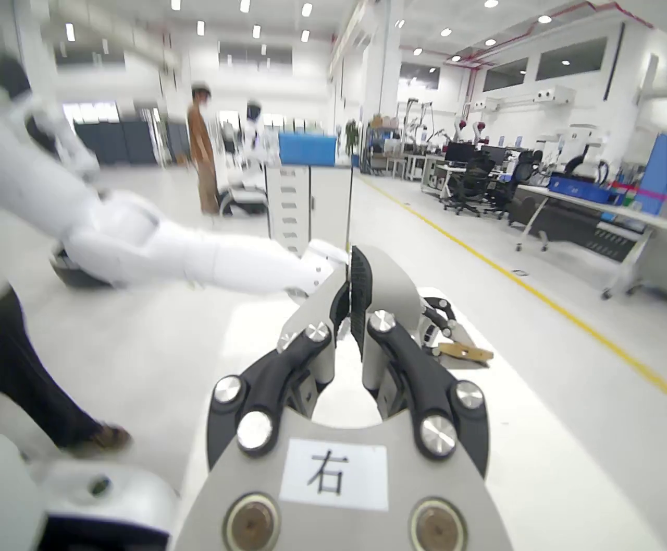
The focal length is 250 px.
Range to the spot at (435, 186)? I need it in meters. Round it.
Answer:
5.08 m
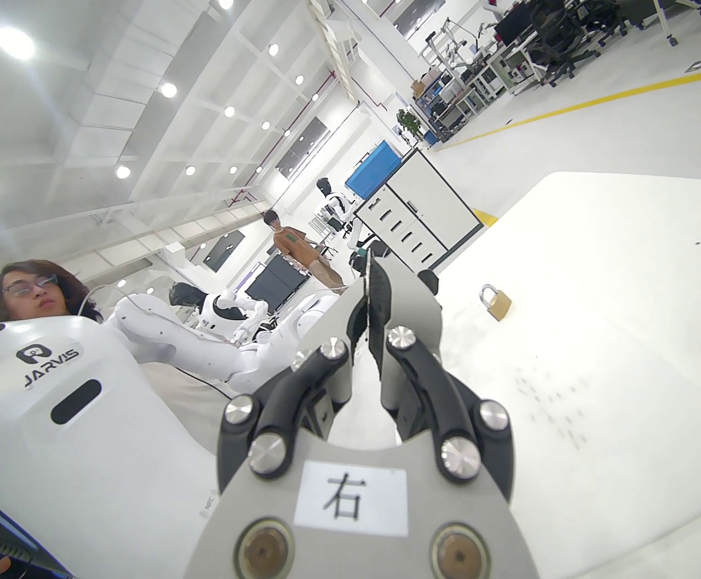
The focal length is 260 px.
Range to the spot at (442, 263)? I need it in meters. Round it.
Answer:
2.45 m
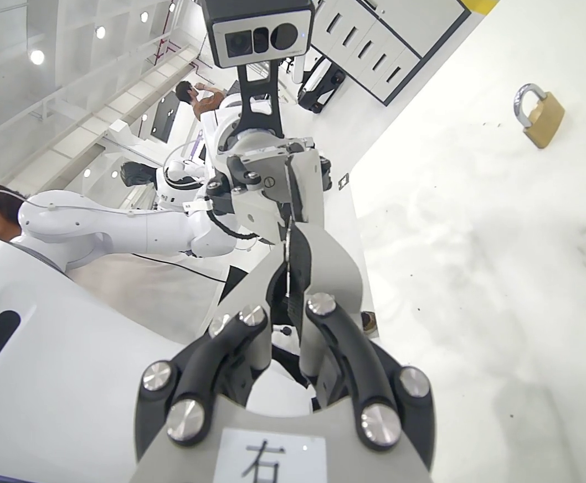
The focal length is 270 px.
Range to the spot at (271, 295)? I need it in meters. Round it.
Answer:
0.10 m
